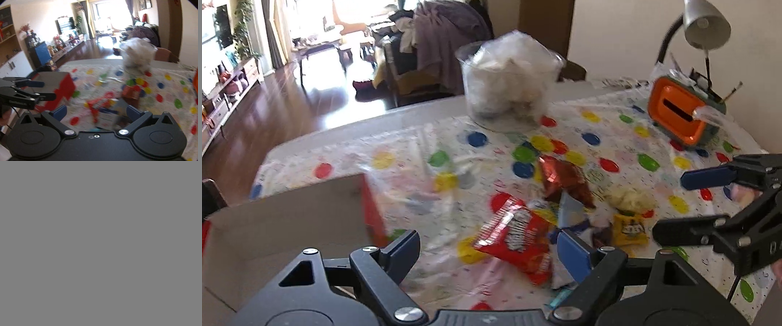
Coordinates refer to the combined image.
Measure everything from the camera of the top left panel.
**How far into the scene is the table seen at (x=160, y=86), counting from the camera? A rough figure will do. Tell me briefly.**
38cm from the camera.

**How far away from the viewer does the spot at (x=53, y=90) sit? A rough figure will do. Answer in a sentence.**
It's roughly 51cm from the lens.

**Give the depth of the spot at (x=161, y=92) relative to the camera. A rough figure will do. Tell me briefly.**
35cm, roughly.

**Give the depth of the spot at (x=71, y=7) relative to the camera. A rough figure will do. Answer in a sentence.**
It's roughly 319cm from the lens.

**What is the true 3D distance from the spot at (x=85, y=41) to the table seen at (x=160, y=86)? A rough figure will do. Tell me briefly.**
Around 470cm, point to point.

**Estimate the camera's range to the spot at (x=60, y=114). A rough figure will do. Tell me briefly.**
Roughly 10cm from the viewpoint.

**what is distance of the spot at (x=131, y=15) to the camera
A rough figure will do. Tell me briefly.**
Roughly 321cm from the viewpoint.

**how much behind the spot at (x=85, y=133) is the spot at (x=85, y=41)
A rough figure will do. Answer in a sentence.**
The gap is 435cm.

